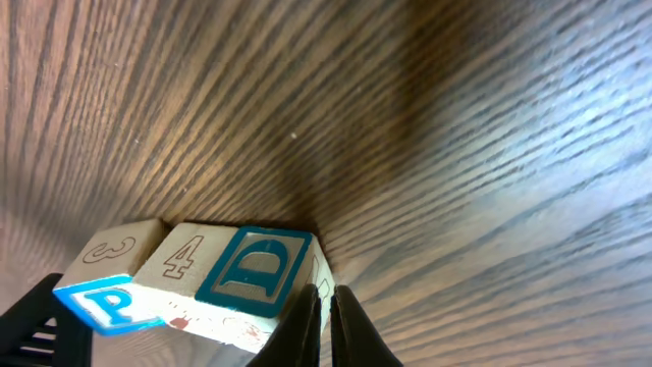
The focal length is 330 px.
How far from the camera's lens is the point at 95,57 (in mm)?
93

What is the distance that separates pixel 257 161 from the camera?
0.099 meters

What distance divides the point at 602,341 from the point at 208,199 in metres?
0.137

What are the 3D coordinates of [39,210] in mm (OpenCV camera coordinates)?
(-145, 15, 168)

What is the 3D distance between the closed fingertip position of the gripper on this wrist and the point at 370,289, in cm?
3.4

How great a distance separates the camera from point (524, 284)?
0.322ft

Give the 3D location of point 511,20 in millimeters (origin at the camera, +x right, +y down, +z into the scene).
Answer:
(34, -29, 59)

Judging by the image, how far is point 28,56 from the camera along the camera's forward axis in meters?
0.101

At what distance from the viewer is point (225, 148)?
0.100 m

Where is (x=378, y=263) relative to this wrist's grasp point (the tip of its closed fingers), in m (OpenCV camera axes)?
(0.019, -0.007, 0.017)

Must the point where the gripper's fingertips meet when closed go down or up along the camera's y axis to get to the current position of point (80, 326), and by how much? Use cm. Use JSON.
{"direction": "down", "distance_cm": 2.2}

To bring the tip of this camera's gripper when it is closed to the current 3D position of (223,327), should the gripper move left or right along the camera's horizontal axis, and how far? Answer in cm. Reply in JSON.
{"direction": "left", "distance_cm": 3.1}

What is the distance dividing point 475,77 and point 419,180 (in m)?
0.029

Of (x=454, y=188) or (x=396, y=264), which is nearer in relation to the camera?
(x=454, y=188)

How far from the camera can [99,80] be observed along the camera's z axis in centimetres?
9.8

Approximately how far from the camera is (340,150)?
8.8 cm

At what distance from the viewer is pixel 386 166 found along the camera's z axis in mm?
87

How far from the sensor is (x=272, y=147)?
3.71 inches

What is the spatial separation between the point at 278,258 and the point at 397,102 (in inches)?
2.36

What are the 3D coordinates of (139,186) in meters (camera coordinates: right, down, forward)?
(-0.071, 0.002, 0.127)

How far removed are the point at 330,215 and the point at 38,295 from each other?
0.117 m

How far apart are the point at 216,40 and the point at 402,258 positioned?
0.272ft

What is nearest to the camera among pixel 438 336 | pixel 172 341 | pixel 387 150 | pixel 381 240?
pixel 387 150

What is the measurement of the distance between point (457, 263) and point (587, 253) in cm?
3.2

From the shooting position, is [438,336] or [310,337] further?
[438,336]

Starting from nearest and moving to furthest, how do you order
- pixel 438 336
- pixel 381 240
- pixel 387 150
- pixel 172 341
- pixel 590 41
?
pixel 590 41 → pixel 387 150 → pixel 381 240 → pixel 438 336 → pixel 172 341
